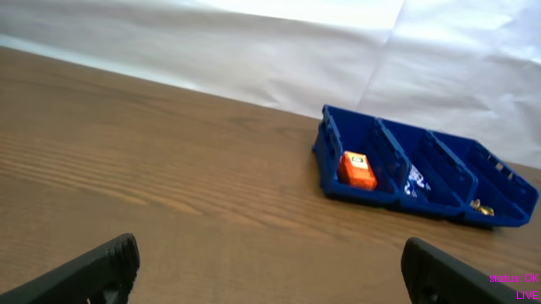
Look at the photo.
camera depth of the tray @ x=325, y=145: 425mm
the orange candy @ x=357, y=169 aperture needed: 49mm
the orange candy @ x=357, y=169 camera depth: 391mm
